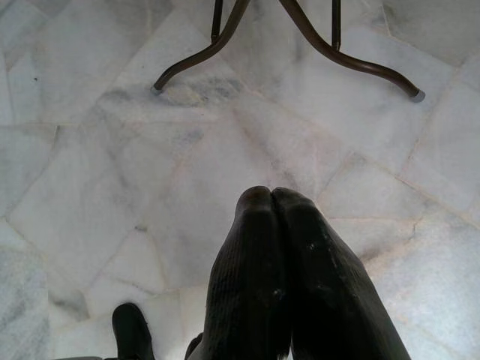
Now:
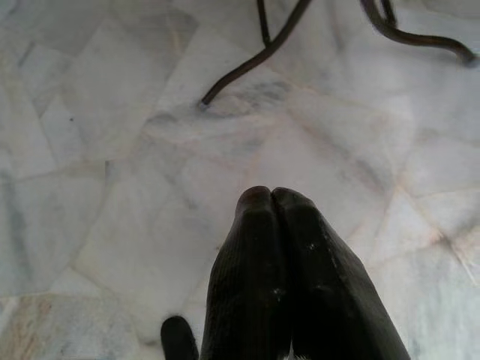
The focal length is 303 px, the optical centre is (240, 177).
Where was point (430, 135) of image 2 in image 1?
[359, 160]
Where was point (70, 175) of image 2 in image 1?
[23, 133]
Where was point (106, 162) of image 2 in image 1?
[58, 127]
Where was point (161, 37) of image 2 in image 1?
[135, 14]
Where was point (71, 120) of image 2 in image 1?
[35, 79]
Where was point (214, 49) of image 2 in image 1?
[181, 35]
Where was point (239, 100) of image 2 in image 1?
[192, 90]
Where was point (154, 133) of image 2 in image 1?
[107, 107]
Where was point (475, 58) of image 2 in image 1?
[419, 93]
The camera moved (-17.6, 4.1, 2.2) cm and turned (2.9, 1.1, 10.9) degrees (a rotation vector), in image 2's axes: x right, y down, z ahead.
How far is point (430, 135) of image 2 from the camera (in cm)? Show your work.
Same point in image 1: (359, 160)
Lens distortion: small
With the camera's turn undone = (359, 160) rotated by (-2.9, -1.1, -10.9) degrees = (348, 154)
Shift in x = 348 - 430 = -82 px
Pixels from centre = 348 - 240 = 108 px
Depth = (focal length * move right - pixels from centre * move ahead) / shift = (303 * (-17.6) - 108 * 2.2) / (-82) = (-5332.8 - 237.6) / (-82) = -5570.4 / (-82) = 67.9 cm
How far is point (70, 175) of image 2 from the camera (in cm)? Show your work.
Same point in image 1: (23, 133)
Lens distortion: small
With the camera's turn undone = (23, 133) rotated by (-2.9, -1.1, -10.9) degrees = (12, 191)
Shift in x = 12 - 70 = -58 px
Pixels from centre = 12 - 240 = -228 px
Depth = (focal length * move right - pixels from centre * move ahead) / shift = (303 * (-17.6) - (-228) * 2.2) / (-58) = (-5332.8 - (-501.6)) / (-58) = -4831.2 / (-58) = 83.3 cm
